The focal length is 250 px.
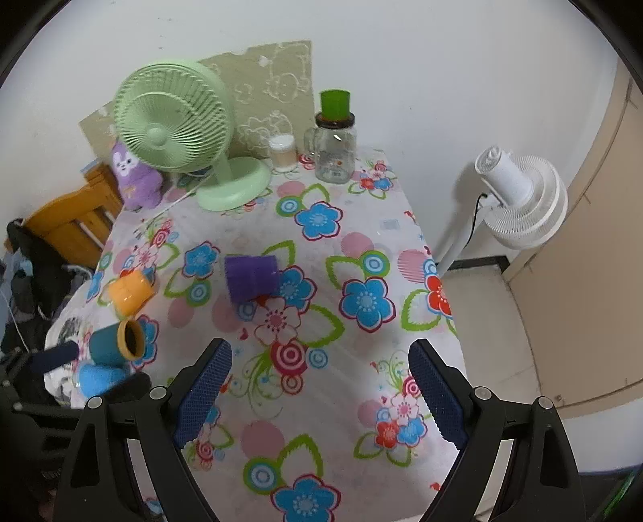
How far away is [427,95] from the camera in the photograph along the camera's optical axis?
1.407 feet

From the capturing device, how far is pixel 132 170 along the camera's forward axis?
0.41 m

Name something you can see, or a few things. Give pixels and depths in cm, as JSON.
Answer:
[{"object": "white floor fan", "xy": [519, 201], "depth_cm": 46.1}, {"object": "purple cup", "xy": [251, 277], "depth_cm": 31.5}]

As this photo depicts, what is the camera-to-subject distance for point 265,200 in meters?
0.47

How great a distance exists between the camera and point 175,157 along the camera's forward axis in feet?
1.01

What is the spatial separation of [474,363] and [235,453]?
112.6 cm

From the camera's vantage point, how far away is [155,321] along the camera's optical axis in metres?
0.34

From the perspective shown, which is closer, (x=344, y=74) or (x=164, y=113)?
(x=164, y=113)

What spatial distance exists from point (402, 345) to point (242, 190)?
40.6 centimetres

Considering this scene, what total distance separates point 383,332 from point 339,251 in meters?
0.15

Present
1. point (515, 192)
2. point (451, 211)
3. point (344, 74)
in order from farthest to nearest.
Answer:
point (451, 211)
point (515, 192)
point (344, 74)

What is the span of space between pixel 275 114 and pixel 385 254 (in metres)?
0.39

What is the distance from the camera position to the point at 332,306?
1.143 feet

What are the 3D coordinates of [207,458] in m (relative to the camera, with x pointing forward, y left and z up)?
(0.238, 0.151, -0.248)

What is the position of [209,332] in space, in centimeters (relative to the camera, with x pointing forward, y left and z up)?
(33.4, 16.4, -8.5)

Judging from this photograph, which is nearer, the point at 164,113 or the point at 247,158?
the point at 164,113

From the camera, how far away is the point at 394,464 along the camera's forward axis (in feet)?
0.76

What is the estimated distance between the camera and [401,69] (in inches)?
14.79
